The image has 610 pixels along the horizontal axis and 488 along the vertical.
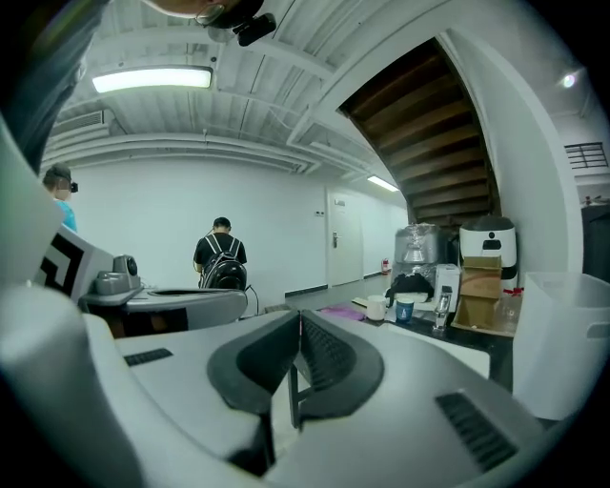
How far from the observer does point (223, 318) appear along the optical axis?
103 mm

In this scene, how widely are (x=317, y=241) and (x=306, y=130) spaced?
181.7 centimetres

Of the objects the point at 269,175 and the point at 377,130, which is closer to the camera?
the point at 377,130

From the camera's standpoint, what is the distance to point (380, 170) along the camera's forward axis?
2.690 meters

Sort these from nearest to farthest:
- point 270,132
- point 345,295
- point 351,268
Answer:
point 270,132, point 345,295, point 351,268

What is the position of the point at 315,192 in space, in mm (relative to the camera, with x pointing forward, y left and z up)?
(2686, -243, 916)

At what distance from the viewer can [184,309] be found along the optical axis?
3.03 inches

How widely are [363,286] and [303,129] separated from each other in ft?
9.601

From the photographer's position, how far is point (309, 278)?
8.360 feet

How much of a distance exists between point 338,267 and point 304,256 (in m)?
0.854

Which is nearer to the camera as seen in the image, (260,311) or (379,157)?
(379,157)

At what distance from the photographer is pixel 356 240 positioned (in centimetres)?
318.7

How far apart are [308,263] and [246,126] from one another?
2.389 metres

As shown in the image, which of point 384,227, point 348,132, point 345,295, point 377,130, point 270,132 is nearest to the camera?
point 377,130

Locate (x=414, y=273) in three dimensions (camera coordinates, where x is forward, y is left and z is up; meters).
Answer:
(1.240, -1.142, -0.342)

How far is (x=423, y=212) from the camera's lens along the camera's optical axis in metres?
1.949

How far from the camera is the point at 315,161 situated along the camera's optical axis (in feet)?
6.951

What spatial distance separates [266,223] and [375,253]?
284.4 cm

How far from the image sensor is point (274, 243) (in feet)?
7.403

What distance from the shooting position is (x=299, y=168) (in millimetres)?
2372

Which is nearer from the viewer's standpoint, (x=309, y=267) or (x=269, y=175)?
(x=269, y=175)

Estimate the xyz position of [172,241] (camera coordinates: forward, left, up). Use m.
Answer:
(1.541, 1.721, -0.026)

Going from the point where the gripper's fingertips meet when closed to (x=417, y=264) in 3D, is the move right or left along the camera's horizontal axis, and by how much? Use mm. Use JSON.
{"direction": "right", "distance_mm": 1197}

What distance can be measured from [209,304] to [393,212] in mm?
5086

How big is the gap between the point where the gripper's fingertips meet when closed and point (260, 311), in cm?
235.1

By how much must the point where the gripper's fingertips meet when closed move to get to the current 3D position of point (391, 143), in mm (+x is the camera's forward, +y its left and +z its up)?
(1260, -1064, 1198)

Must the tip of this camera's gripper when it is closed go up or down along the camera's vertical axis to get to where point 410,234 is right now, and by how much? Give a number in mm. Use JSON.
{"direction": "up", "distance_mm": 104}
